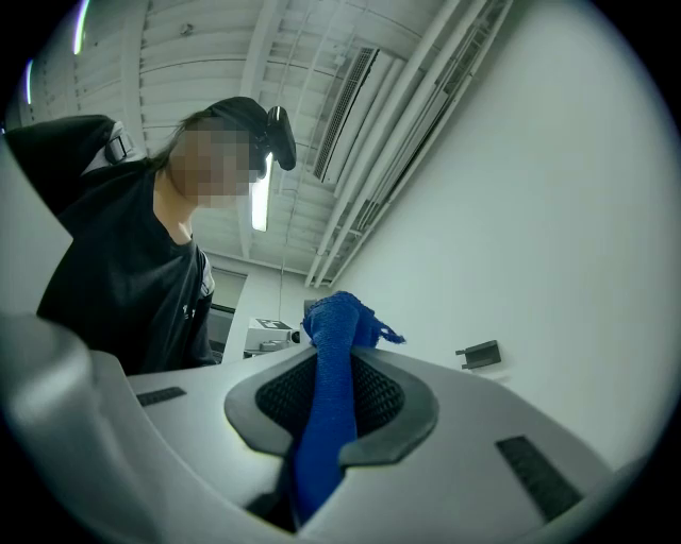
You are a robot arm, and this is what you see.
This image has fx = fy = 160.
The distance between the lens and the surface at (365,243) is 81 in.
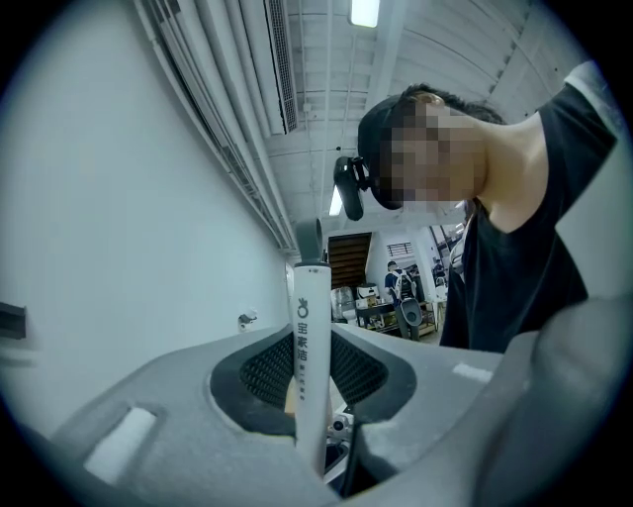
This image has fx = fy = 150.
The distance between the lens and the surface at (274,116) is 42 in.
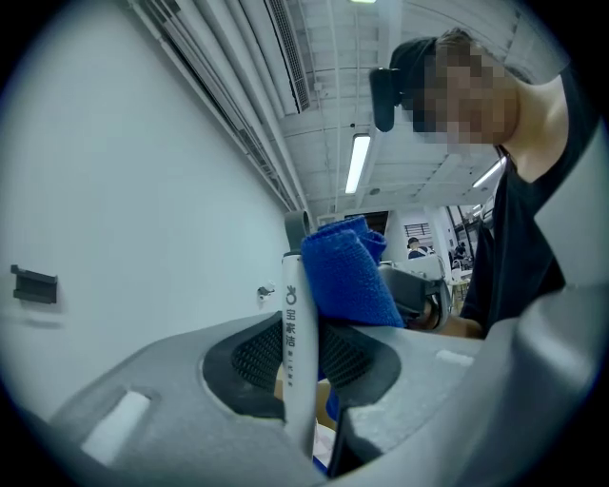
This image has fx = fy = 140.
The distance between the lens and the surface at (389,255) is 153 in.
